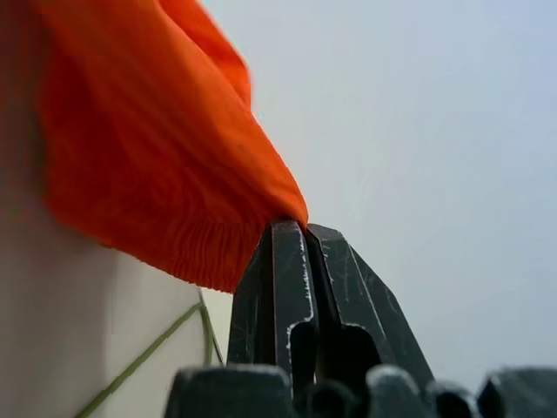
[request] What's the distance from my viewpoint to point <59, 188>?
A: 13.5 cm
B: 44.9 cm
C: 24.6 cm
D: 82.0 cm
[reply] A
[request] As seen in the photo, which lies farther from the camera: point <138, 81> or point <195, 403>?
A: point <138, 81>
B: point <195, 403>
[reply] A
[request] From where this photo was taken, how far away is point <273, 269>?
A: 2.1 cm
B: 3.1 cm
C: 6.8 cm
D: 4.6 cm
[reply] C
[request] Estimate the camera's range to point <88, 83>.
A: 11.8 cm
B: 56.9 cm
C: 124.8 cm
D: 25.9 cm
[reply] A
